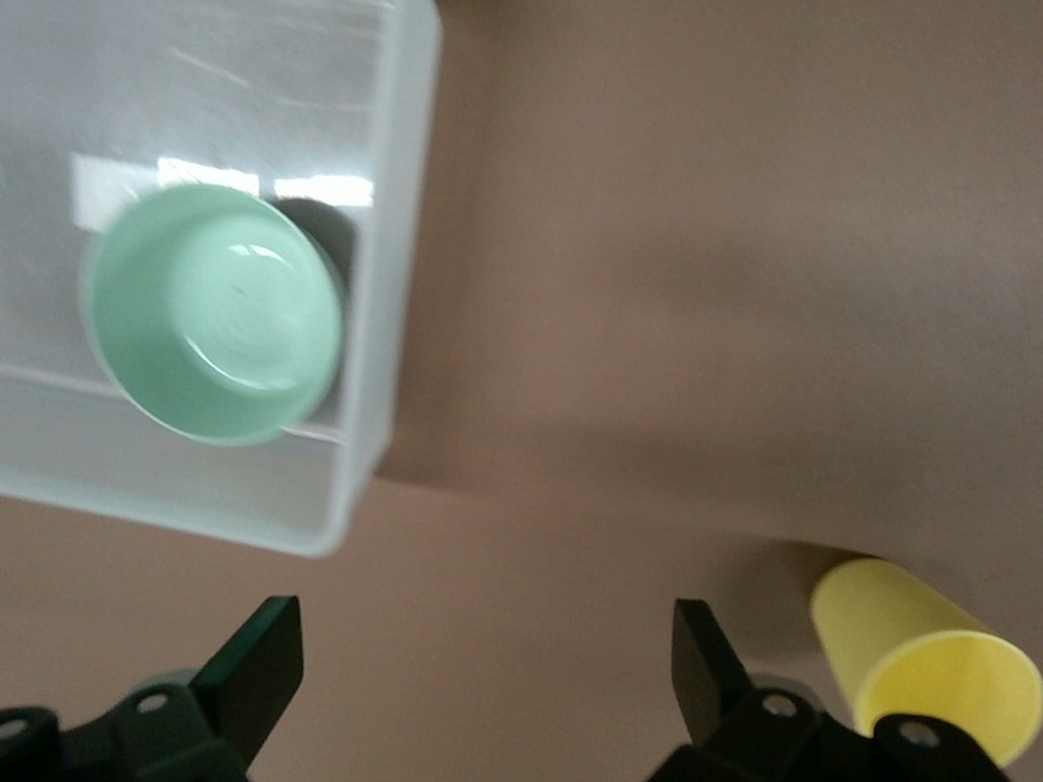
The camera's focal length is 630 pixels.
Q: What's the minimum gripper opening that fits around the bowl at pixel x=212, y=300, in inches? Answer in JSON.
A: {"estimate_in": 4.8}
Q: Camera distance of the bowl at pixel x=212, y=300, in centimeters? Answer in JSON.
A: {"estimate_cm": 33.1}
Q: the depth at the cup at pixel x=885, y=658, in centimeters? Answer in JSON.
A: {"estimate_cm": 27.1}
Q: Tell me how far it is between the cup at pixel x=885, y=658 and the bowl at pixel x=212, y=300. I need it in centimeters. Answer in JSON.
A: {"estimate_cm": 36.6}
